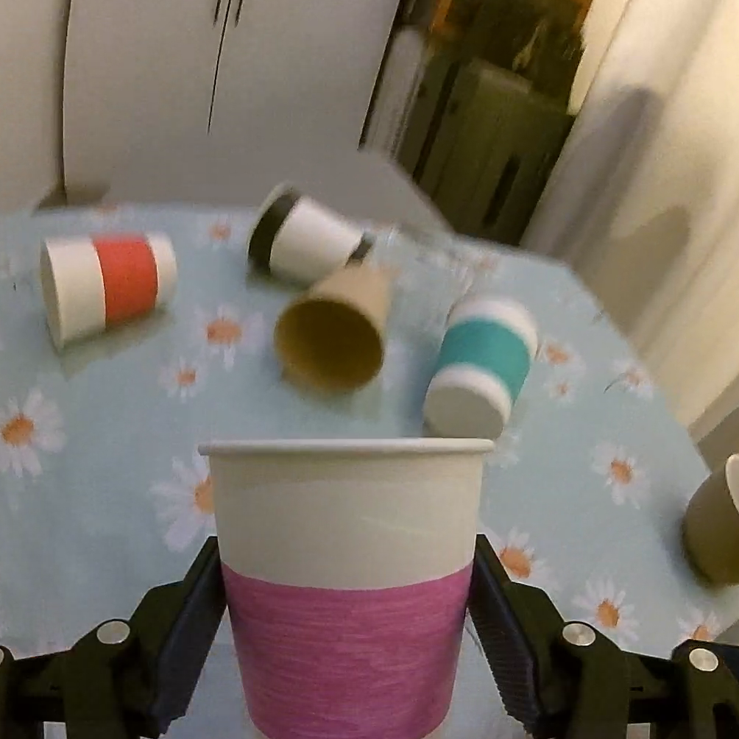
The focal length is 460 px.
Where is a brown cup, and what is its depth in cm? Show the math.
Location: (329, 338)
Endpoints: (278, 319), (383, 332)
Apparent span = √((383 - 278)² + (332 - 319)²) = 106 px
Actual span ≈ 6.6 cm
Depth = focal length · actual span / apparent span = 460 · 6.6 / 106 = 28.6 cm
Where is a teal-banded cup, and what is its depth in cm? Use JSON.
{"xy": [488, 348], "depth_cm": 27.7}
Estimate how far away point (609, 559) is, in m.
0.27
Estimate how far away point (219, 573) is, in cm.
10.3
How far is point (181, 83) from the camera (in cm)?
100.8
